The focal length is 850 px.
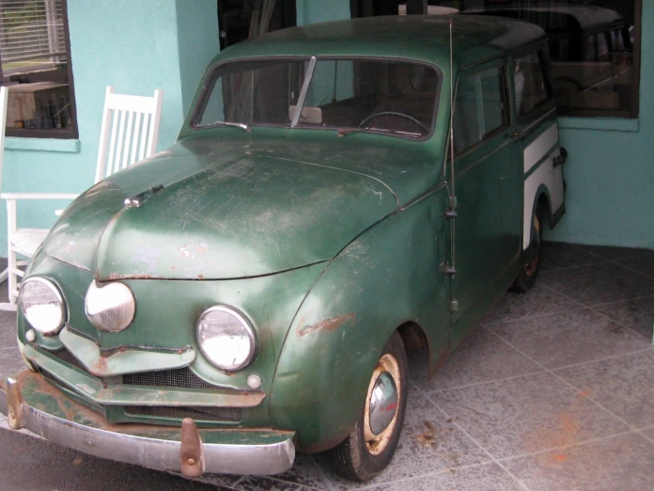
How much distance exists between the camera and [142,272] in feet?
10.2

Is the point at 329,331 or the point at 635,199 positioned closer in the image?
the point at 329,331

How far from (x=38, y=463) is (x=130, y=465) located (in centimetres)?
45

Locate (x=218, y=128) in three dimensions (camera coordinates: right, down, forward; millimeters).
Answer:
(-568, -612, 4465)

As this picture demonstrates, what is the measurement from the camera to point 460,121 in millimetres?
4238

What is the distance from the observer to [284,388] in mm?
2957

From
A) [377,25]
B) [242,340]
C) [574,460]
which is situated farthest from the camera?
[377,25]

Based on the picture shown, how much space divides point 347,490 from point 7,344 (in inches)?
103

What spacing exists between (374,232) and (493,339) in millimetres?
1896

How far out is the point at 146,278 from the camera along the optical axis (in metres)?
3.10

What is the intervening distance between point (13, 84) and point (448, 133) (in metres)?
4.26

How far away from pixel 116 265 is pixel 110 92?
9.80ft

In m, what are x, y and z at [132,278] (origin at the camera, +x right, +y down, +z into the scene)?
(-0.71, 0.12, 3.11)

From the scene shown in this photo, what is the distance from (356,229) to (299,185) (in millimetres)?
344

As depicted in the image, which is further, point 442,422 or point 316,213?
point 442,422

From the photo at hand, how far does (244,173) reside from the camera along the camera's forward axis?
364 centimetres

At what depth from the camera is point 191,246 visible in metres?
3.10

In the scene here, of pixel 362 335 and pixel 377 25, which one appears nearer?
pixel 362 335

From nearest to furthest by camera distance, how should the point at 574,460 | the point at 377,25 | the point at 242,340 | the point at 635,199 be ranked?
the point at 242,340 < the point at 574,460 < the point at 377,25 < the point at 635,199

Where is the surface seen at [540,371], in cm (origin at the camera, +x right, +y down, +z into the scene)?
(114, 67, 456)

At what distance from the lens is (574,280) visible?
19.2 feet

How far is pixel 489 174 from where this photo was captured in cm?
447

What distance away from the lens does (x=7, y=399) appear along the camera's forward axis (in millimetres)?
3286
